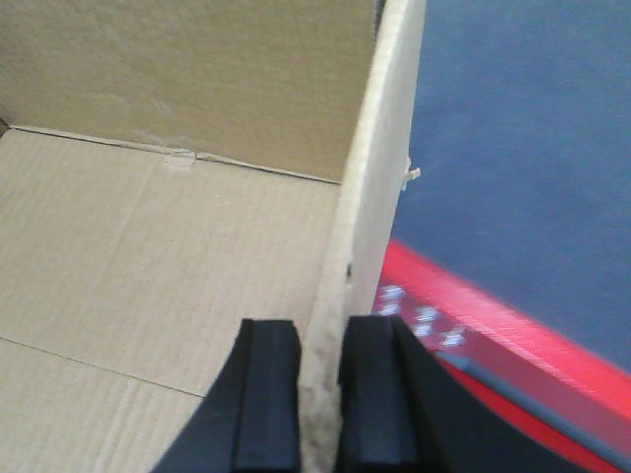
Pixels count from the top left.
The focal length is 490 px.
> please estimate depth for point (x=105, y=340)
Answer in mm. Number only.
291
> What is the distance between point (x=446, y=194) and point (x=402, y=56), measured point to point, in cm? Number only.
38.5
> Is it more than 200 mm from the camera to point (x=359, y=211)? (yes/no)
No.
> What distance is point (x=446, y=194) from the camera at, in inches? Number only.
20.0
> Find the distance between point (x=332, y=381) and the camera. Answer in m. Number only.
0.089
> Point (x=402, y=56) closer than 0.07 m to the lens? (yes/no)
No.
